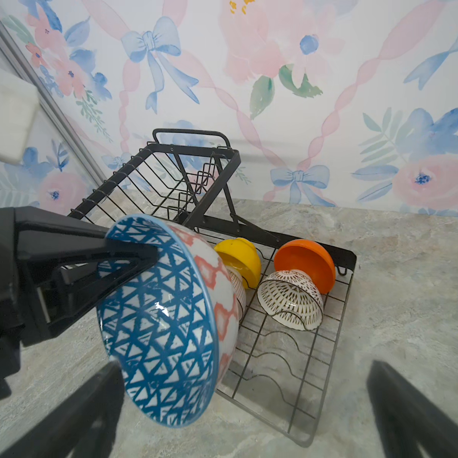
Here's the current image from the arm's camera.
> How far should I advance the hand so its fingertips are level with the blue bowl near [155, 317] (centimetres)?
9.0 centimetres ahead.
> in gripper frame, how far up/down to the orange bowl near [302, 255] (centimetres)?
Go 15.3 centimetres down.
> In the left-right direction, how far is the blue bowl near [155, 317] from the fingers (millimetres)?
Around 69 millimetres to the left.
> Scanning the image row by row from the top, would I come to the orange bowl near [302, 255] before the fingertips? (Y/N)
Y.
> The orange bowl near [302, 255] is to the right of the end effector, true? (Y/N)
Y
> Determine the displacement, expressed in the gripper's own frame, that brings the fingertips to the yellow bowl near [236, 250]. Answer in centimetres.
The gripper should go 1.3 centimetres to the left, 15.0 centimetres down and 33.2 centimetres forward.
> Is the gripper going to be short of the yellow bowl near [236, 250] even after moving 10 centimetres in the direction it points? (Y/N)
Y
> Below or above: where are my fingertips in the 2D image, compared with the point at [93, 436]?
In the 2D image, the fingertips are above the point at [93, 436].
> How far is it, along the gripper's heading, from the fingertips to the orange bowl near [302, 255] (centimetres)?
32.1 centimetres forward.
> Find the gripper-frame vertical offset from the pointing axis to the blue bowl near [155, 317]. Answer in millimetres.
The up/down move of the end effector in its own frame that lines it up with the blue bowl near [155, 317] is 60 millimetres down.
